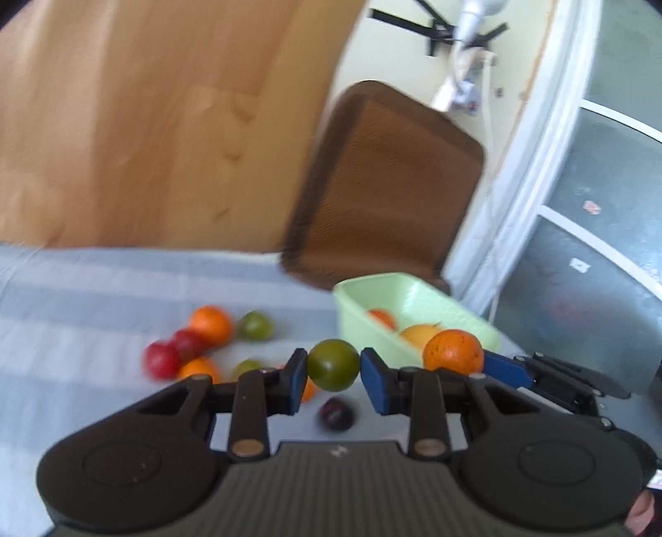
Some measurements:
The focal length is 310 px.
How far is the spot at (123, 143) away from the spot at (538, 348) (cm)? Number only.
79.1
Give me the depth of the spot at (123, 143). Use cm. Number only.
27.2
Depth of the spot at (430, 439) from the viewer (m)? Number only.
0.062
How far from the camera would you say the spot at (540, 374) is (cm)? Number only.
16.7
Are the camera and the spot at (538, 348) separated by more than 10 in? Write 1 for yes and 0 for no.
1
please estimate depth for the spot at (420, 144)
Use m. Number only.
0.445
